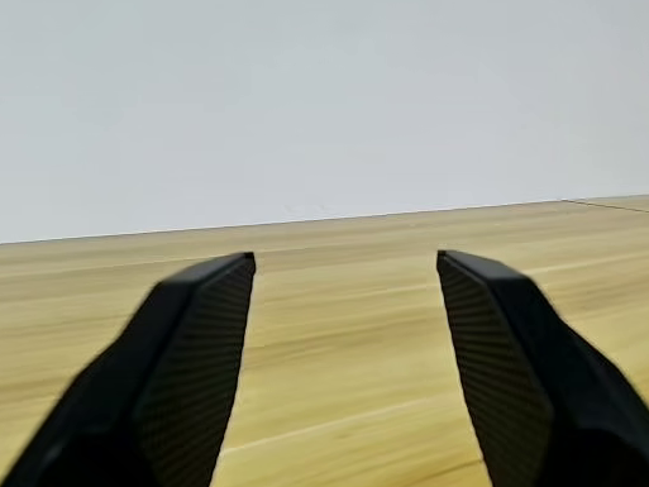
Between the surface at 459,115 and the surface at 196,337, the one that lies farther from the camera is the surface at 459,115.
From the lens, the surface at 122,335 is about 60 mm away.
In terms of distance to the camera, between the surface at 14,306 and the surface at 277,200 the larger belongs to the surface at 277,200.
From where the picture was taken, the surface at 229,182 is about 603 mm away.
